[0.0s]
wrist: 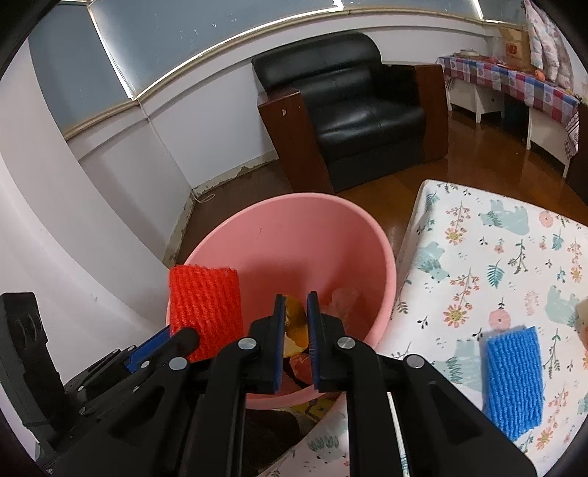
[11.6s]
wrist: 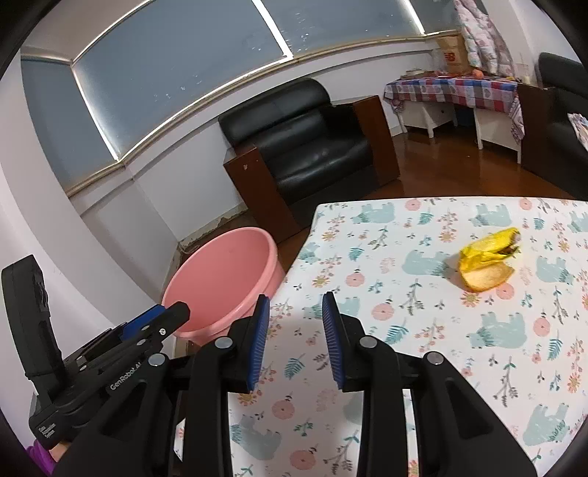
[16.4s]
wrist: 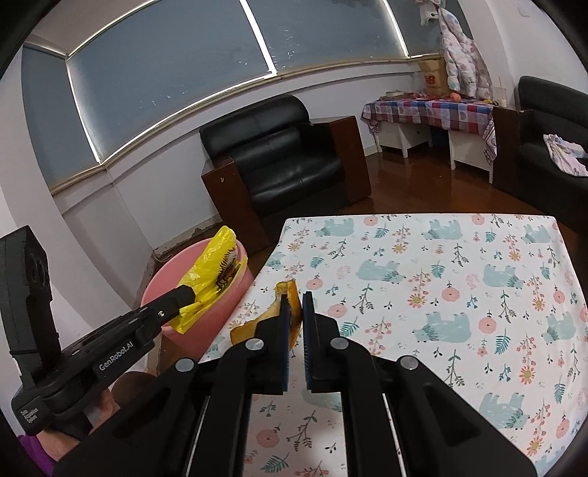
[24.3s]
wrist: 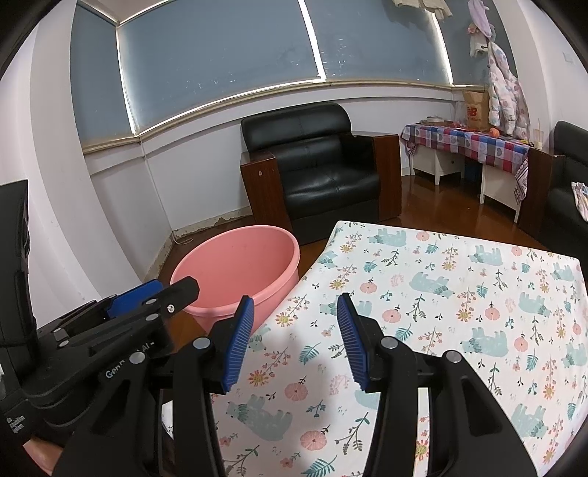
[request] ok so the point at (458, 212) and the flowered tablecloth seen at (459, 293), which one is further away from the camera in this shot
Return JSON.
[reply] {"result": "point at (458, 212)"}
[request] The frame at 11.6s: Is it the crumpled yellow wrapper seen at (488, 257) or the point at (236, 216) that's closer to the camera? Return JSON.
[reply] {"result": "crumpled yellow wrapper seen at (488, 257)"}
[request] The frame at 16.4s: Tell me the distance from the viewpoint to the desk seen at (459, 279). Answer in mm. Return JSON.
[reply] {"result_mm": 223}
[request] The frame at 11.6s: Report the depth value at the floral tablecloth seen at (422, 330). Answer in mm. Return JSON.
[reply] {"result_mm": 179}
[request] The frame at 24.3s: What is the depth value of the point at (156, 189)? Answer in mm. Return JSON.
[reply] {"result_mm": 1646}
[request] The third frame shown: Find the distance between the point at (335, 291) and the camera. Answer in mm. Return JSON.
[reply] {"result_mm": 288}
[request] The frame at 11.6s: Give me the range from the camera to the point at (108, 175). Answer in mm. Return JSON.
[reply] {"result_mm": 1137}
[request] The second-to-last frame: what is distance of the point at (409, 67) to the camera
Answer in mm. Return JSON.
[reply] {"result_mm": 1709}
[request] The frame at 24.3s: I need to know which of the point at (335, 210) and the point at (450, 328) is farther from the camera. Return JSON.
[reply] {"result": "point at (335, 210)"}
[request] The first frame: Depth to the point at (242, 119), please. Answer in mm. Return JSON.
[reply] {"result_mm": 1439}
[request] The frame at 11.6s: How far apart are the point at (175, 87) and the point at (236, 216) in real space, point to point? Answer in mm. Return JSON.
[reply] {"result_mm": 1233}
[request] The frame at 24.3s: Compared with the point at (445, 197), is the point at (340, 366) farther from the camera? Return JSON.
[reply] {"result": false}
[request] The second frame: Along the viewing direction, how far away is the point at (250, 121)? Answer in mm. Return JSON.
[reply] {"result_mm": 1388}
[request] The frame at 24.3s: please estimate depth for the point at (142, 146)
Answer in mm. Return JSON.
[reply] {"result_mm": 1406}
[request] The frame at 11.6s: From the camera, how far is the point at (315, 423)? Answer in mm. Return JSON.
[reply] {"result_mm": 153}
